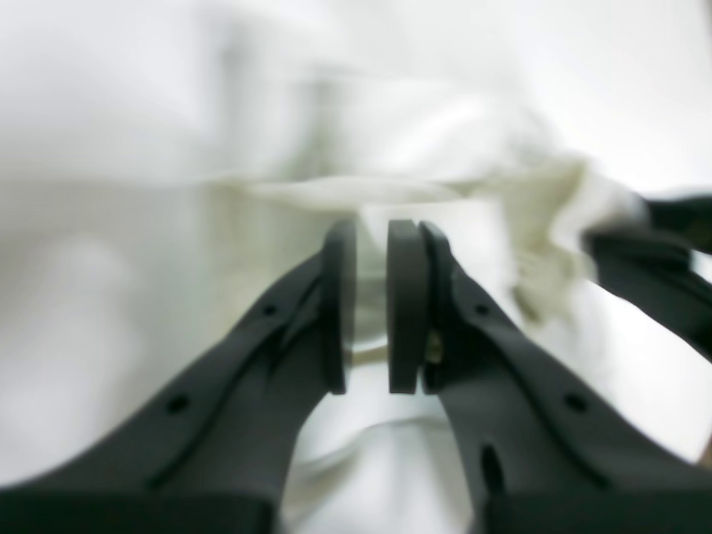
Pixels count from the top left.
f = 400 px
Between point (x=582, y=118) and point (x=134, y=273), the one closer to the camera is point (x=134, y=273).
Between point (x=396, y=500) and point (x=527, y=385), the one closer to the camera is point (x=527, y=385).
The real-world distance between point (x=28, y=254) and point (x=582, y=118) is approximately 33.6 cm.
